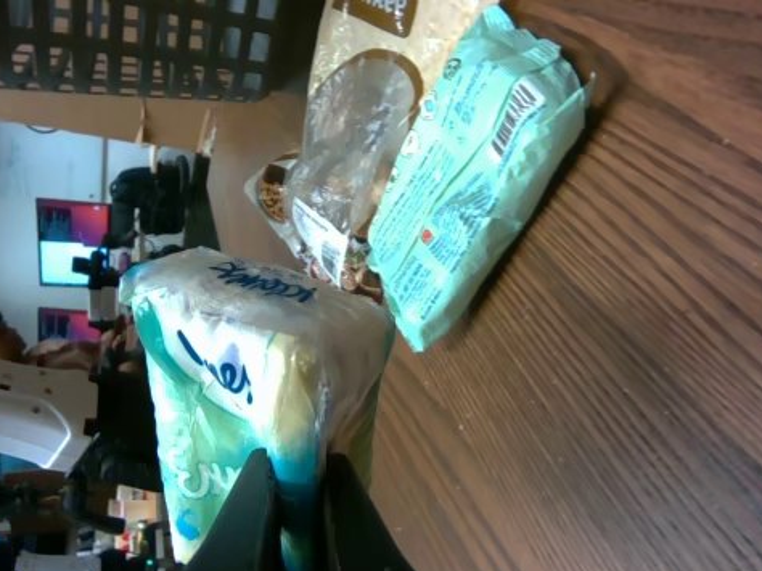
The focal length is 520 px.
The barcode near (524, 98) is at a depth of eighteen centimetres.
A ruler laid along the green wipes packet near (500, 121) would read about twelve centimetres.
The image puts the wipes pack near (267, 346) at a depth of nine centimetres.
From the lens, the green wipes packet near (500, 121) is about nineteen centimetres away.
